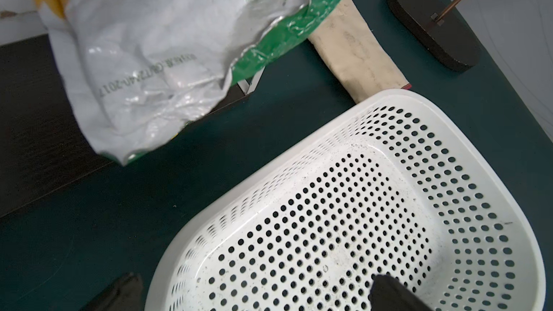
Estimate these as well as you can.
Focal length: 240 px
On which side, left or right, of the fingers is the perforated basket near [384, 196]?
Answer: right
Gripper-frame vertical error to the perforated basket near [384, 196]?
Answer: down by 10.1cm
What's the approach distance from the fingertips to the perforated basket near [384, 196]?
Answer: approximately 19.2cm
